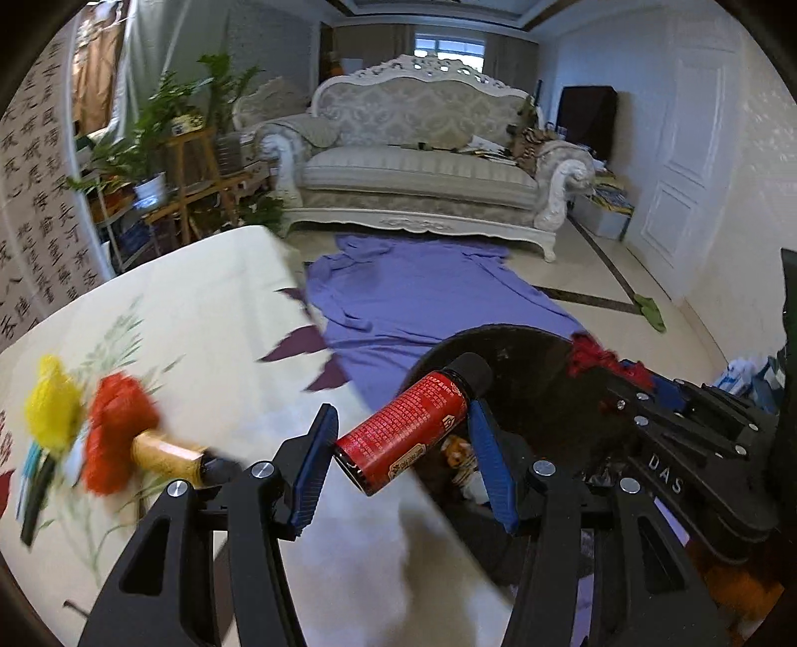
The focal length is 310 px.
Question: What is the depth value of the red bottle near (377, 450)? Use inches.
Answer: 3.8

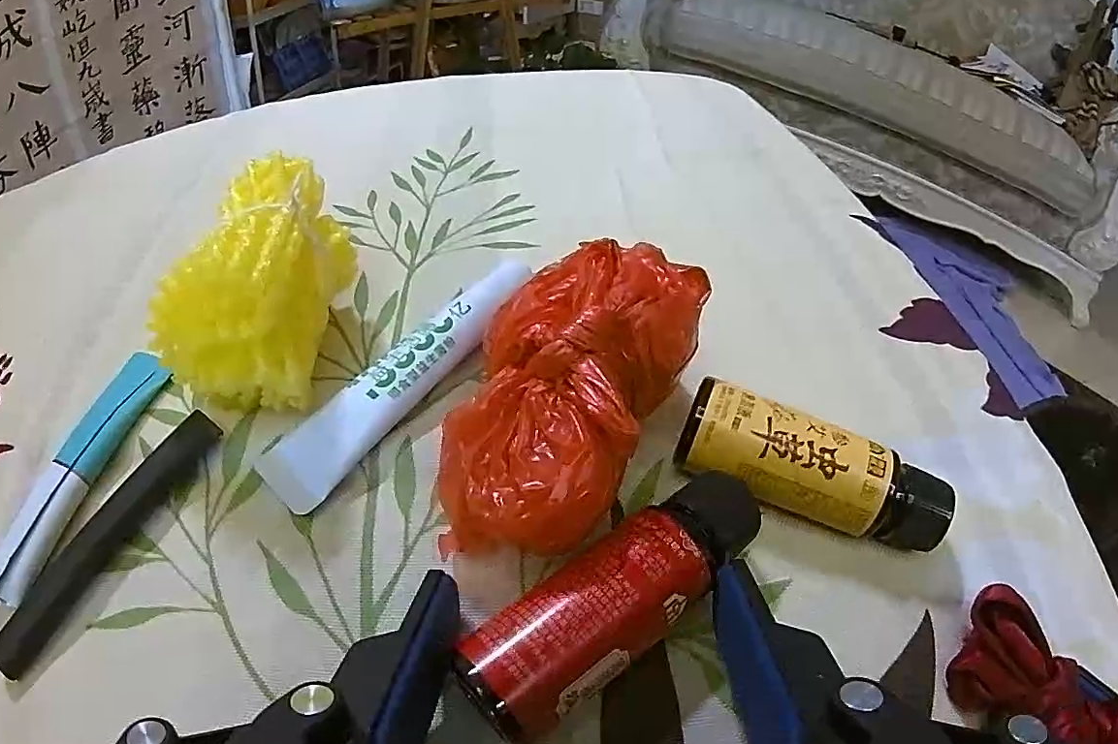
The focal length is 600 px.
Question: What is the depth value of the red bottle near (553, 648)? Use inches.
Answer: 4.0

